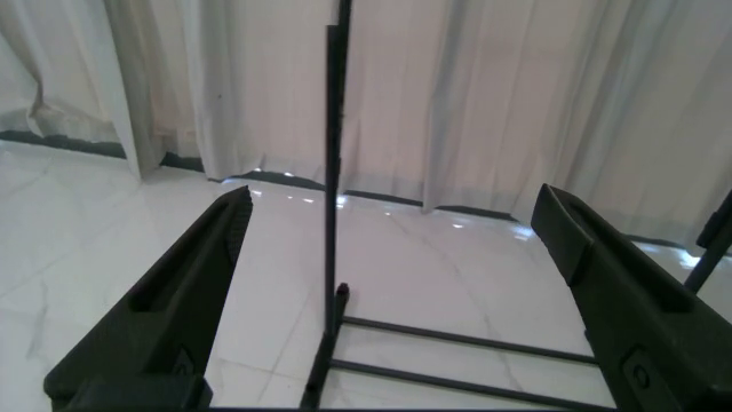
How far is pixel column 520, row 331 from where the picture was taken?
The camera is 103.5 cm from pixel column 520, row 331.
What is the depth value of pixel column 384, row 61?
136.0 cm from the camera.
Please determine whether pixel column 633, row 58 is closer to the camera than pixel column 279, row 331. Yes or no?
no
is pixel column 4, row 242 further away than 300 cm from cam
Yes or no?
no
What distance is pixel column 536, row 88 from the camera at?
About 131.3 cm.
